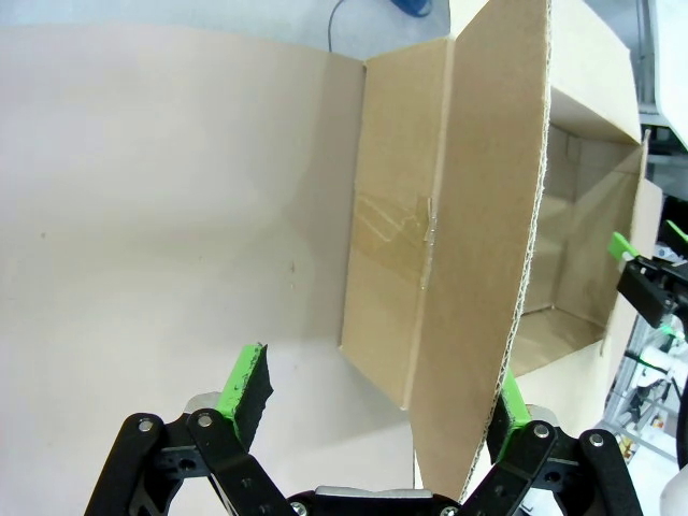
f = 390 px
viewer distance to the spot at (663, 366) (centimeters)	125.9
est. distance the spot at (350, 140) to the spot at (663, 366) (centimeters)	178.3
the spot at (145, 147) depth (centimeters)	23.1
proximity winner the spot at (350, 140) vs the spot at (325, 395)	spot at (350, 140)
farther from viewpoint the spot at (75, 443) vs the spot at (622, 424)	spot at (622, 424)
the spot at (166, 368) camera range (centimeters)	27.7
